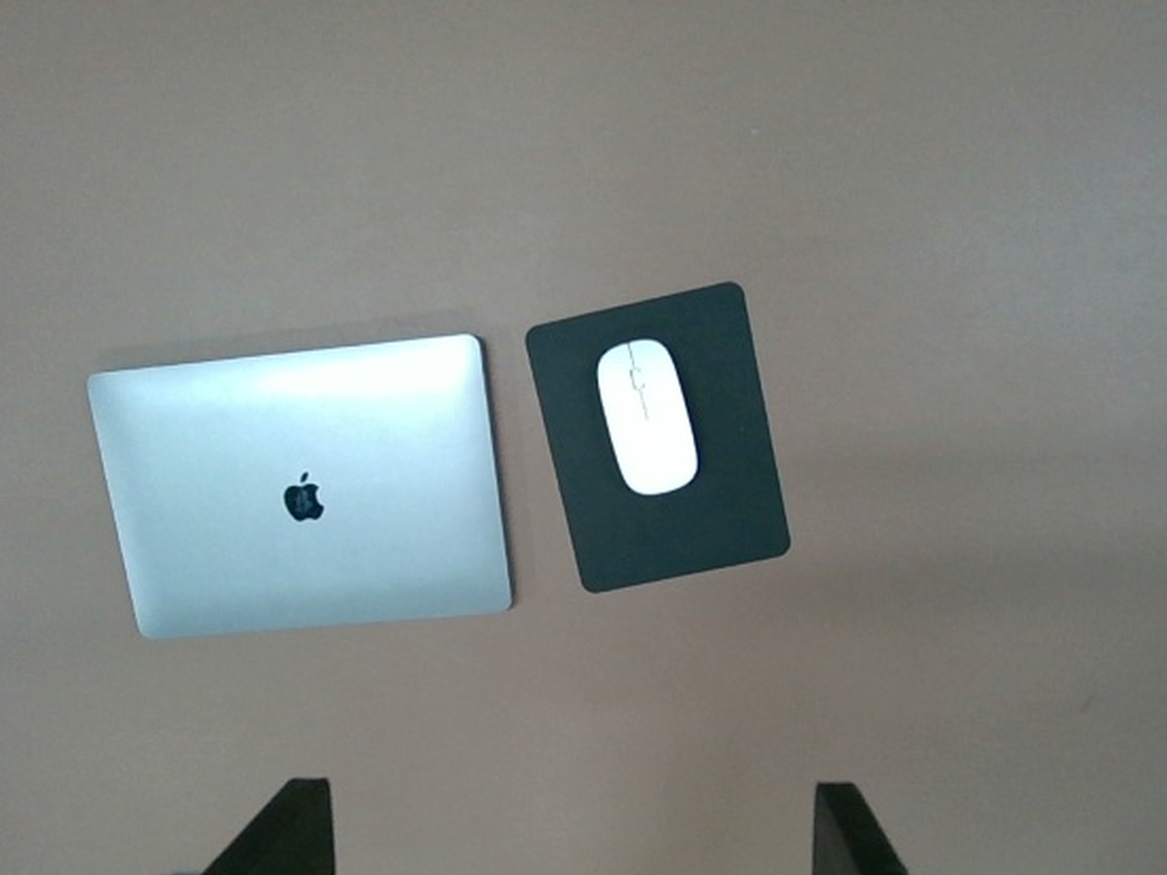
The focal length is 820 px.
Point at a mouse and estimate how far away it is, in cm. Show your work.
Position in the image: (650, 417)
Edge pixels: (628, 341), (666, 493)
Apparent span = √((666 − 628)² + (493 − 341)²) = 157 px
Actual span ≈ 11.4 cm
Distance = focal length × actual span ÷ apparent span = 820 × 11.4 ÷ 157 = 59.5 cm
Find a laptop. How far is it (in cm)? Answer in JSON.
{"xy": [303, 487], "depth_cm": 62.5}
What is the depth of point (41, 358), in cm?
62.4
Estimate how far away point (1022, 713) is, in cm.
64.9
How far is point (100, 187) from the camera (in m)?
0.600
